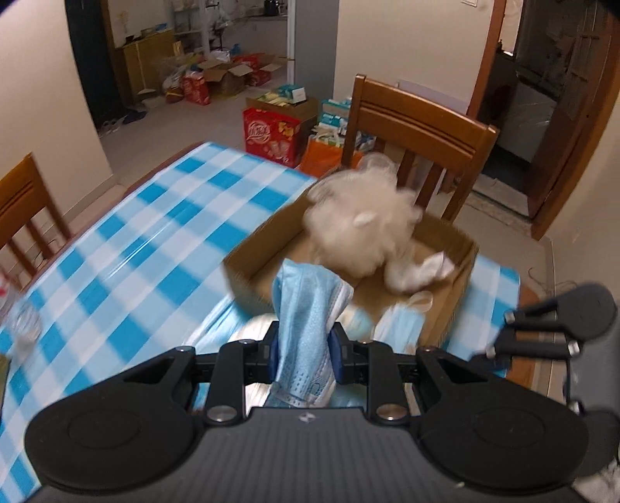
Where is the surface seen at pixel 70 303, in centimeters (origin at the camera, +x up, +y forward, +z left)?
(-7.2, 35.7, 39.2)

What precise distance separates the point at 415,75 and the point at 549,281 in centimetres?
147.9

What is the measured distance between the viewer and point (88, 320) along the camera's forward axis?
0.343 metres

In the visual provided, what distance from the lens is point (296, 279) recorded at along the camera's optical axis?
0.467 feet

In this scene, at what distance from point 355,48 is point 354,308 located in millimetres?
1734

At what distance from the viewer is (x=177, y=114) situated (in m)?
2.541

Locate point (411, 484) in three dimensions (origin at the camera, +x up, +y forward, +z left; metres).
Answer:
(-0.041, 0.038, -0.019)

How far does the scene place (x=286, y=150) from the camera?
5.872ft

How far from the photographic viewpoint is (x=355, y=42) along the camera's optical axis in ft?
4.462

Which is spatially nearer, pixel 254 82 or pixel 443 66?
pixel 443 66

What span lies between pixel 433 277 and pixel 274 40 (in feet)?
14.955

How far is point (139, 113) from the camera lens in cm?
264.2

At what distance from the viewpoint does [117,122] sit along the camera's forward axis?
2507mm

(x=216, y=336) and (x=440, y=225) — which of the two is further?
(x=440, y=225)

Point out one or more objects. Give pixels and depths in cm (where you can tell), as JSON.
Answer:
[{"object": "open brown cardboard box", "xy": [457, 271]}, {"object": "fluffy cream mesh bath puff", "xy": [360, 228]}, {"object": "crumpled pale-blue disposable face mask", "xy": [308, 310], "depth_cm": 13.2}, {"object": "crumpled white cloth", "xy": [418, 271], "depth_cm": 36.3}, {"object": "blue-and-white checked worktop", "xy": [155, 248], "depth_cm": 43.4}]

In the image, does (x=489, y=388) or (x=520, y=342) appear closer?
(x=489, y=388)

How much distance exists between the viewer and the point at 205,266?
1.365 feet

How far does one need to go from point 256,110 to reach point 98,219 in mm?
1565
